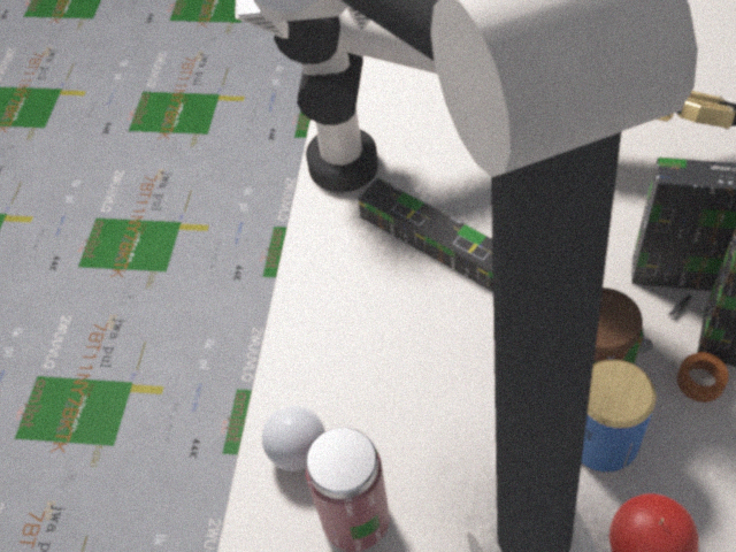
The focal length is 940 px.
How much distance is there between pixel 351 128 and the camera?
1.15 meters

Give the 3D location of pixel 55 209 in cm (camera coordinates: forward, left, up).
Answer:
(209.7, 68.9, 14.6)

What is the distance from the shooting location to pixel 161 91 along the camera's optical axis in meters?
2.30

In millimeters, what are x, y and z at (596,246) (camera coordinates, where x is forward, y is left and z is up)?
(453, -111, 14)

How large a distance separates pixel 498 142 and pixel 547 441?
0.852 feet

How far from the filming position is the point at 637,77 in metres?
0.37

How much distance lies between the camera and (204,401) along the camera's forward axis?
5.852ft

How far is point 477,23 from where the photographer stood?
14.00 inches

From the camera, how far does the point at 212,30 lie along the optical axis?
241.8 centimetres

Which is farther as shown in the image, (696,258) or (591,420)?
(696,258)

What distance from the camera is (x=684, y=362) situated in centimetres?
100.3

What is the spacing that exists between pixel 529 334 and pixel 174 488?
1.31 metres

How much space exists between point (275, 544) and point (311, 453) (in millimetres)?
158

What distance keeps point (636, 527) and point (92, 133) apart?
1737mm

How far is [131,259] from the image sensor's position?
2.00 meters

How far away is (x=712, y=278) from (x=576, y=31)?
0.77m

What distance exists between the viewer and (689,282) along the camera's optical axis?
106.8 cm

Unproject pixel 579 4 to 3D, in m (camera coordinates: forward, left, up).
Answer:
(0.360, -0.082, 0.105)

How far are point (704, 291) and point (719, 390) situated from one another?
142 mm
